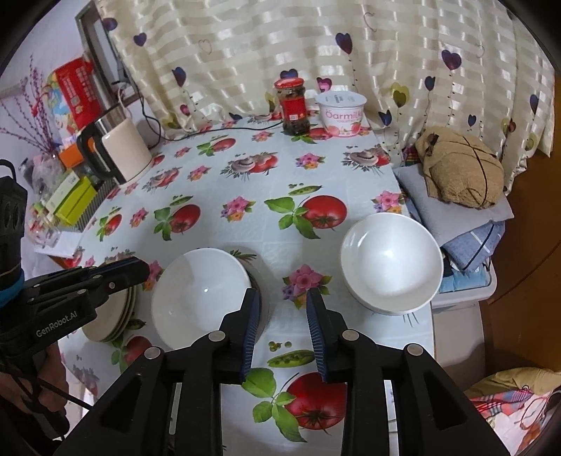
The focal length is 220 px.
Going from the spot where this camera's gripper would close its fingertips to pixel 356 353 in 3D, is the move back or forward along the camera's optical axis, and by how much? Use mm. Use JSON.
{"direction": "back", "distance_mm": 63}

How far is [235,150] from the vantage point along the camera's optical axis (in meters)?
0.476

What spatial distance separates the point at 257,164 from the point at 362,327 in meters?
0.353

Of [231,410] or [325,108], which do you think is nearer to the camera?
[231,410]

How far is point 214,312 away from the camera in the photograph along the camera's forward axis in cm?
22.2

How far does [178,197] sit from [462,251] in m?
0.725

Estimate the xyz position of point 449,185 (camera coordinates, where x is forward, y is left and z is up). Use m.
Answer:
(0.389, -0.408, 0.127)

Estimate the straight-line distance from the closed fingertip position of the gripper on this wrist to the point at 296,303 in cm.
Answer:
12.1

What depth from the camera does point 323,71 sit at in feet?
1.431

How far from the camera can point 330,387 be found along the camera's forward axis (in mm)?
179

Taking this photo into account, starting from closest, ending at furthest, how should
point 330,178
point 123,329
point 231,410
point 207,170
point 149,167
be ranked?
1. point 231,410
2. point 123,329
3. point 330,178
4. point 207,170
5. point 149,167

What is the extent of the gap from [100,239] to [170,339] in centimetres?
41.8

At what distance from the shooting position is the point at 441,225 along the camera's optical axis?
0.440m

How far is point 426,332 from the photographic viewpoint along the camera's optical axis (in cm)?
18.4

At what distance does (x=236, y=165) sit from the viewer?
16.99 inches

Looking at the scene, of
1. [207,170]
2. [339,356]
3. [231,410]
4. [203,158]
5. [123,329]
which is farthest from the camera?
[203,158]

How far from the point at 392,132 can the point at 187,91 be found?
0.594m

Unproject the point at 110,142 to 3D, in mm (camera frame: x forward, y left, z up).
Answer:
(400, 450, 255)

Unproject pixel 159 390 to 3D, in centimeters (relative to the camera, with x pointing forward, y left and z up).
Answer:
(5.0, 4.0, -5.0)

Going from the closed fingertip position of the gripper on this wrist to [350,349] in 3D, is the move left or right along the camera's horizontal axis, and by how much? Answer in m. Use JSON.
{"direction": "right", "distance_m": 0.025}

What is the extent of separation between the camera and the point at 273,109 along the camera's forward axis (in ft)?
1.806

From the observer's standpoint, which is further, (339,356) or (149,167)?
(149,167)

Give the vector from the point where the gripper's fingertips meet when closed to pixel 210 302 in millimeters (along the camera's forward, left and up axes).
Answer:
(99, 80, -35)

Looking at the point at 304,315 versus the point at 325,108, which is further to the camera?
the point at 325,108

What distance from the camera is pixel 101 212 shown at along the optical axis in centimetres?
46.8

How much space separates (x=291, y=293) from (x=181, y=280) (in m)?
0.129

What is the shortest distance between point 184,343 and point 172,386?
0.451ft
